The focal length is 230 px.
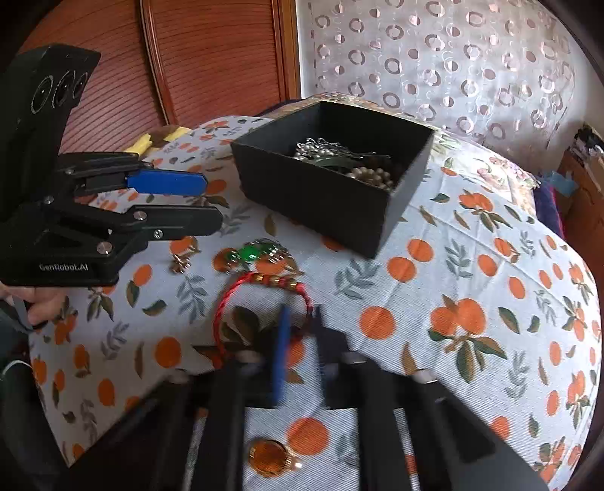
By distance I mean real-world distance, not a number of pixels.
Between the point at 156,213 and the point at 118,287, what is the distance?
0.359 feet

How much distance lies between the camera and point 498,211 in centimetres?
17.5

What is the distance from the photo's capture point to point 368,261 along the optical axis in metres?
0.152

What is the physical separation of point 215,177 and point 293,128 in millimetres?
98

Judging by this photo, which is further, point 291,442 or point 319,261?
point 319,261

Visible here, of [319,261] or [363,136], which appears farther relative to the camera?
[363,136]

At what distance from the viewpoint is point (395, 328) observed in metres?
0.122

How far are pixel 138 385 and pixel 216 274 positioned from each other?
9.7 cm

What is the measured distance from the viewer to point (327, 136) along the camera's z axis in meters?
0.235

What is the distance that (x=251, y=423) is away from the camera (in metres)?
0.095

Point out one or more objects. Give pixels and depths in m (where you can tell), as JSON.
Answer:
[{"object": "small gold flower", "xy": [180, 262], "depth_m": 0.160}, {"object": "red cord bracelet", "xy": [261, 302]}, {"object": "amber ring", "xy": [270, 455]}, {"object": "wooden panel wall", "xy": [211, 56]}, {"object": "black box", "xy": [324, 196], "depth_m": 0.137}]

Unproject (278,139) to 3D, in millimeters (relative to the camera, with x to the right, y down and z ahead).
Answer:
(-20, -106, 194)

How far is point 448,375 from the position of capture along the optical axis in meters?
0.100

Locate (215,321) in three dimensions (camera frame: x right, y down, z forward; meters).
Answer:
(-0.052, 0.040, 0.131)

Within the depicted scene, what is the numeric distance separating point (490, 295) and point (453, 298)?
3.5 cm

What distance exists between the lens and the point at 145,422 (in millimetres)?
42

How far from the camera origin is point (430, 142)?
0.487 ft

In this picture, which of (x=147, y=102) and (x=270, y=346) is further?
(x=147, y=102)
